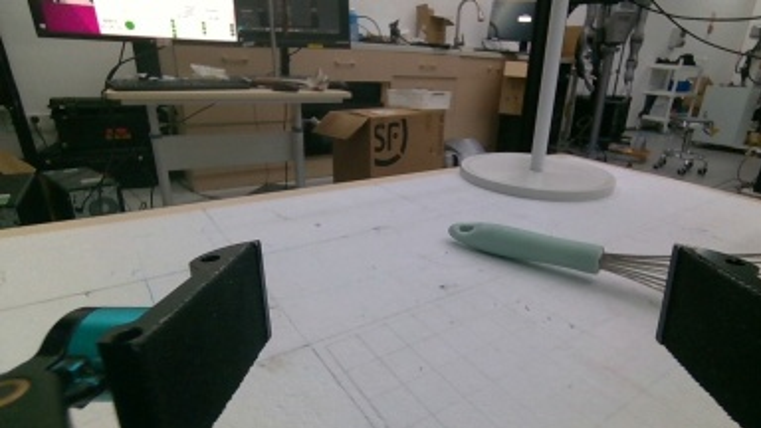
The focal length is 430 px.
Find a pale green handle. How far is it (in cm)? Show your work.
Position in the image: (514, 242)
Edges: (448, 230), (598, 260)
Span in pixels = √((598 − 448)² + (260 − 230)²) = 153 px
True span ≈ 12.4 cm
Distance = focal length × true span / span in pixels = 430 × 12.4 / 153 = 34.8 cm
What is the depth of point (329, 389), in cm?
21.2
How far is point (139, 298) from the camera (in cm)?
27.8
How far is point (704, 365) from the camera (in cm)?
8.3
